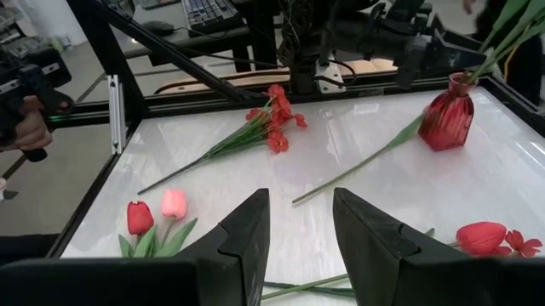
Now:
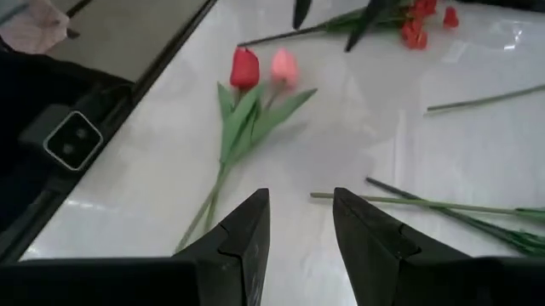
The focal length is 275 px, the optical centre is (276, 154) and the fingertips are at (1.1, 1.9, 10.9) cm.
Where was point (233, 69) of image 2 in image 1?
[129, 221]
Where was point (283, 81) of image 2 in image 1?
[173, 216]
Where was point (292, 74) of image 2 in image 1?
[181, 207]
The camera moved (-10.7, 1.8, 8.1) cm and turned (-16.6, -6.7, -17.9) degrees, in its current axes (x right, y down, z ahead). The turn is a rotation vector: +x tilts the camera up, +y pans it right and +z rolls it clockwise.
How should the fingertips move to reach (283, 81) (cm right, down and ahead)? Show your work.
Same point in image 1: (173, 216)
Lens distortion: small
Without the rotation = (173, 216) rotated by (16.6, 6.7, 17.9) degrees = (207, 108)
Shift in x = 207 - 283 = -76 px
Pixels from centre = 207 - 276 = -69 px
Depth = (focal length * move right - pixels from centre * move ahead) / shift = (275 * (-10.7) - (-69) * 8.1) / (-76) = (-2942.5 - (-558.9)) / (-76) = -2383.6 / (-76) = 31.4 cm
Right of the camera = (x - centre x) * depth / focal length = (283 - 276) * 31.4 / 275 = 0.8 cm
Down from the camera = (y - centre y) * depth / focal length = (81 - 154) * 31.4 / 275 = -8.3 cm
From the fingertips = (right, down, depth) - fingertips = (0.8, -8.3, 31.4) - (1.1, 1.9, 10.9) = (-0.3, -10.2, 20.5) cm
Would the fingertips close on that exact spot? no
